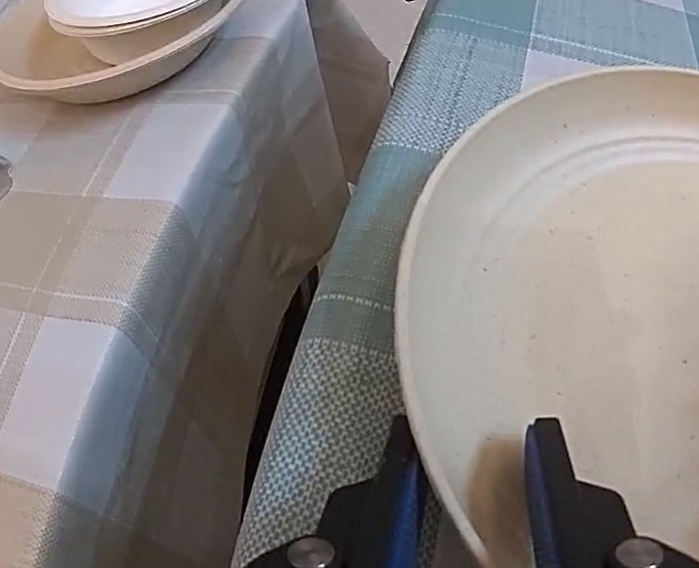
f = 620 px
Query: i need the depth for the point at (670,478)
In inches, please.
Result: 5.9 in
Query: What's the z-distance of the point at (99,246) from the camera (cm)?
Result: 35.3 cm
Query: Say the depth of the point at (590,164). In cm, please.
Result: 20.6 cm
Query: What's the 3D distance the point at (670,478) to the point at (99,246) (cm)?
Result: 32.5 cm
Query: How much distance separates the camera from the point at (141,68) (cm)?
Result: 39.1 cm
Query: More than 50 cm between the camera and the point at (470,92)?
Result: No
